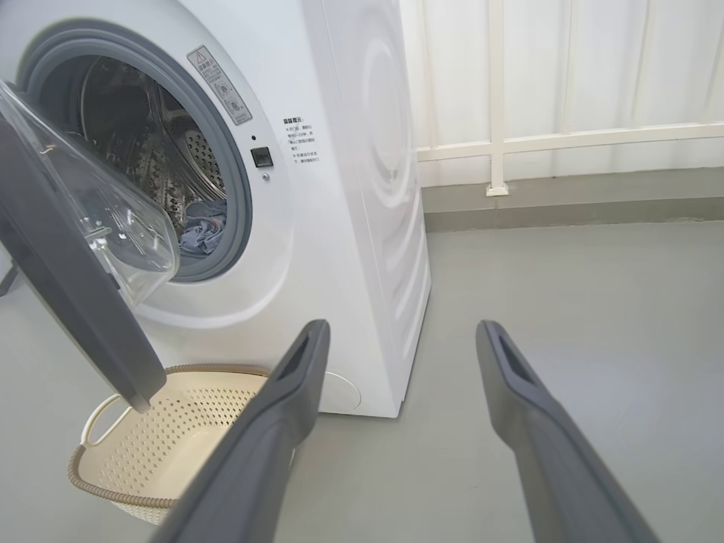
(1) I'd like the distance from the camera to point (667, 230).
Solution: 34.6 inches
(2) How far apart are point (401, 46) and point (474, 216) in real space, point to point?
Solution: 22.8 inches
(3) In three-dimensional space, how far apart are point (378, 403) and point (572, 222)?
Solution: 31.8 inches
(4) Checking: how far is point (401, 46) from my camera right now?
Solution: 23.4 inches
